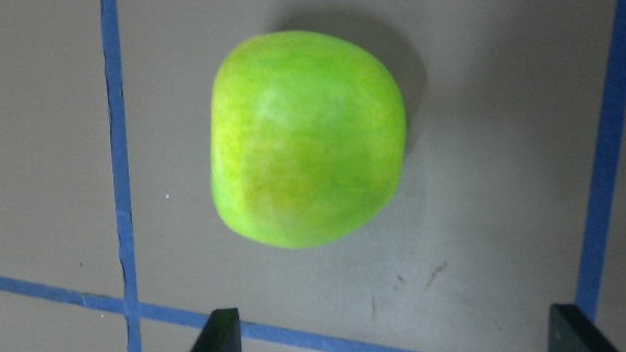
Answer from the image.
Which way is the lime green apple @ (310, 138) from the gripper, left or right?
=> For alignment with the lime green apple @ (310, 138), the direction of travel is left.
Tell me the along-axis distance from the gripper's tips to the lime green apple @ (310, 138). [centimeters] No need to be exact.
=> The forward distance from the fingertips along the gripper's pointing direction to the lime green apple @ (310, 138) is 1cm.
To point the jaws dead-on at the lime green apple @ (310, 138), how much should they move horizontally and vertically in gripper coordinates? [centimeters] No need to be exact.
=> The sideways and vertical offset from the gripper's axis to the lime green apple @ (310, 138) is 3cm to the left and 6cm up.
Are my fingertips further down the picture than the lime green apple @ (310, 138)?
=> Yes.
